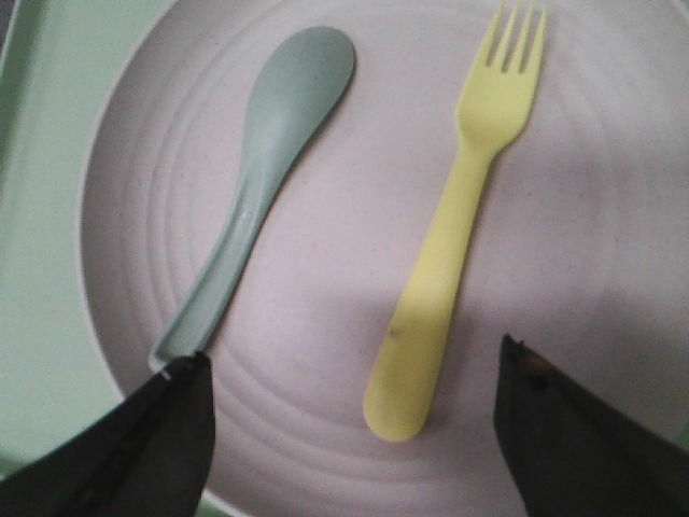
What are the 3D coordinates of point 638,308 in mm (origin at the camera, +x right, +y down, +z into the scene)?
(99, 21, 177)

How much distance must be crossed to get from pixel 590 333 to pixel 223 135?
0.161 metres

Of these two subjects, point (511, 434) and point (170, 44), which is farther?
point (170, 44)

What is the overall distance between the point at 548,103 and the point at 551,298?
0.072 metres

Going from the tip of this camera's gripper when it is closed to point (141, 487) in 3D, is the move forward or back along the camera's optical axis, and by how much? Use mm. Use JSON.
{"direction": "back", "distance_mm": 34}

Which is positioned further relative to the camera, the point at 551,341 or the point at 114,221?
the point at 114,221

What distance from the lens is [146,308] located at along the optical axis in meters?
0.204

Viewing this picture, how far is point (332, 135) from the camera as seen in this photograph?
21.5 centimetres

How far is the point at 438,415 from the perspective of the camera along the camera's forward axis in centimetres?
18.6

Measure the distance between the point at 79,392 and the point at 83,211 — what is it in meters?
0.078

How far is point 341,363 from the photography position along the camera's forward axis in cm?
19.8

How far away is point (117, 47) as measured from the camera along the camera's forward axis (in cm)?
25.2

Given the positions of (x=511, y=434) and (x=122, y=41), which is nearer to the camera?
(x=511, y=434)

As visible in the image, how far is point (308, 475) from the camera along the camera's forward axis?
18.8cm

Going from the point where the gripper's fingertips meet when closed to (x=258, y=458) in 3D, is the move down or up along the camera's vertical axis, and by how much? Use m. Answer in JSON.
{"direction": "down", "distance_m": 0.043}

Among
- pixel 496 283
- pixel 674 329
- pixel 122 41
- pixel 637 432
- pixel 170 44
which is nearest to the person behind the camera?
pixel 637 432

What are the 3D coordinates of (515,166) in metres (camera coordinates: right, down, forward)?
(0.064, -0.029, 0.197)

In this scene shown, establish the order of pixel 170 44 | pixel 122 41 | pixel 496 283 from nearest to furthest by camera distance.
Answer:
pixel 496 283
pixel 170 44
pixel 122 41

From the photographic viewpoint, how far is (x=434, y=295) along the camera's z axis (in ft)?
0.613

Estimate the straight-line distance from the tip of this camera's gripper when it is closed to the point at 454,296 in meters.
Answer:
0.083

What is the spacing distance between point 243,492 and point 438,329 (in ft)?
0.276

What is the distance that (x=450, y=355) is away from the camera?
190 millimetres

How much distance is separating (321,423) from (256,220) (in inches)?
3.23

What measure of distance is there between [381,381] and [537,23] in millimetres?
144

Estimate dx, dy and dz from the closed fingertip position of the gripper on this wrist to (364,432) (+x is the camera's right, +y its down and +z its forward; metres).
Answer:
(0.005, 0.035, 0.076)

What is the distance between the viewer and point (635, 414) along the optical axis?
0.528ft

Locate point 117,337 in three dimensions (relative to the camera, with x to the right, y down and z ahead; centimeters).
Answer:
(-8.1, 3.3, 19.4)
